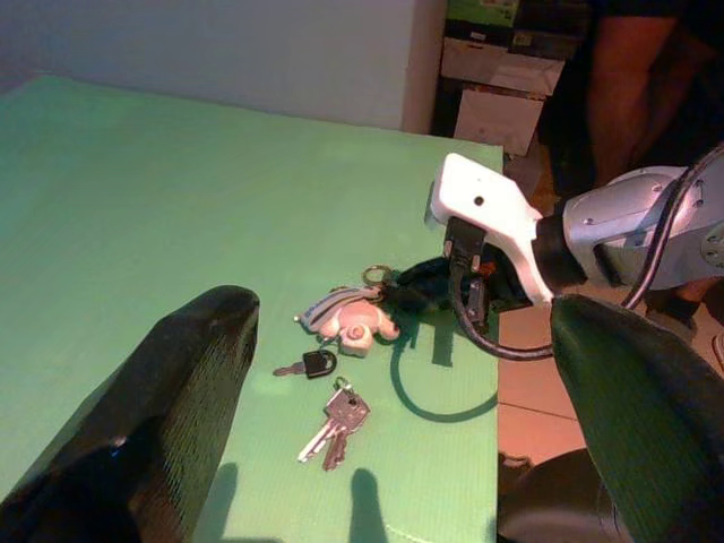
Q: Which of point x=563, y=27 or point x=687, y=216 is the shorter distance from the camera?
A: point x=687, y=216
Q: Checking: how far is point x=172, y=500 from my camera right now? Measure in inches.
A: 2.6
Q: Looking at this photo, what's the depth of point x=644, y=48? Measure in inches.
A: 35.9
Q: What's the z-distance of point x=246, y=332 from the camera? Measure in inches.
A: 3.6
